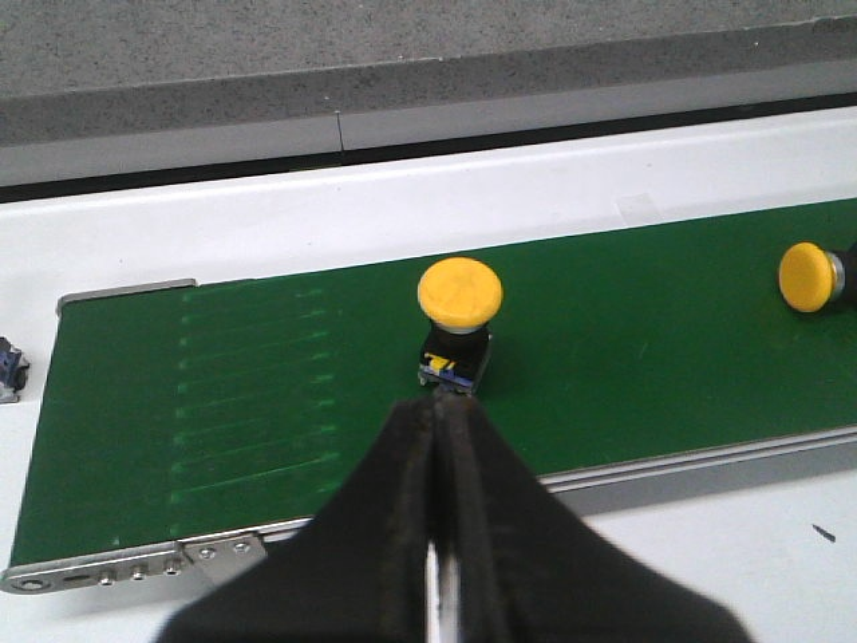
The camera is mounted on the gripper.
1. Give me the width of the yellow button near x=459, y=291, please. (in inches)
1.5 inches
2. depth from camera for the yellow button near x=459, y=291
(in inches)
11.8 inches
